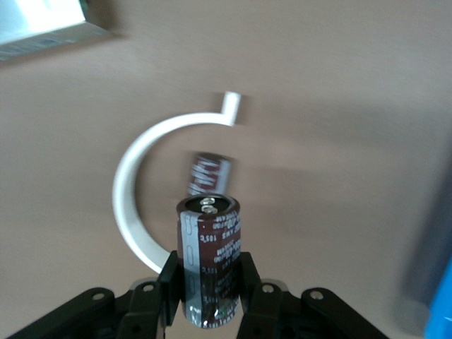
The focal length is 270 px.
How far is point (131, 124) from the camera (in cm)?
24.2
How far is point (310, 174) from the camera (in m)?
0.247
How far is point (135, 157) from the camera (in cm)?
22.6
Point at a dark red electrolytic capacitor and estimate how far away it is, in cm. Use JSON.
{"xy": [210, 244], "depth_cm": 11.9}
